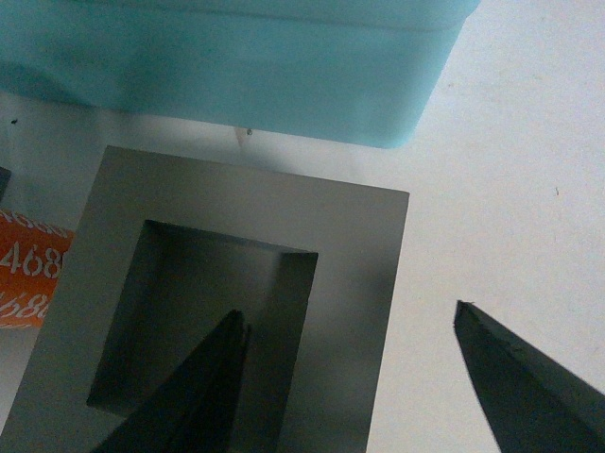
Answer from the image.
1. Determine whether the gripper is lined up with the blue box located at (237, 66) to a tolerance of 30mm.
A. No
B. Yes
A
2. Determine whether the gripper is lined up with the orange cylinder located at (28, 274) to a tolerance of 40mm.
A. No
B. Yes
A
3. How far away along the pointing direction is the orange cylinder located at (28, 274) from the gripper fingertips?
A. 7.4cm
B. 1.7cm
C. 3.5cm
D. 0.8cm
C
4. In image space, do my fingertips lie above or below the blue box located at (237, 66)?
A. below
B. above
A
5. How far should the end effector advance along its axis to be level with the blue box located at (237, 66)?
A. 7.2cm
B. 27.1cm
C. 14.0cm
A
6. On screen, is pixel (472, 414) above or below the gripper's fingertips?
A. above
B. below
B
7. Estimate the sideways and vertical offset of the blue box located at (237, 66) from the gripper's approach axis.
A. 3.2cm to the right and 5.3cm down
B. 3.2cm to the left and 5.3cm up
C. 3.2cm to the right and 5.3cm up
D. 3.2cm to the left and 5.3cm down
B
